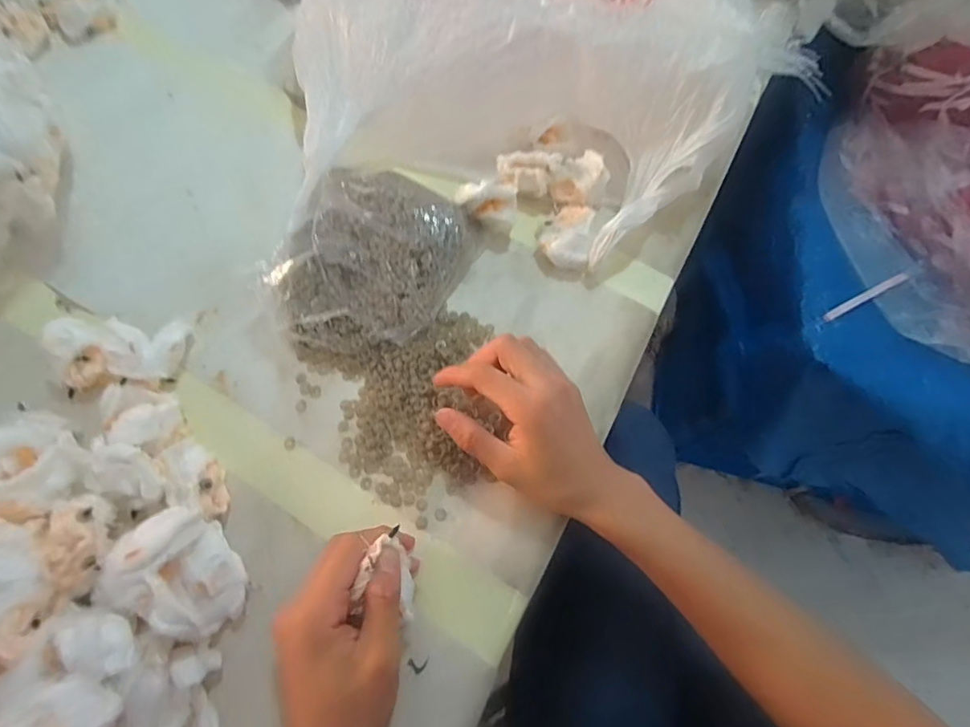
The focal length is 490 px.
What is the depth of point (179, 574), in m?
0.28
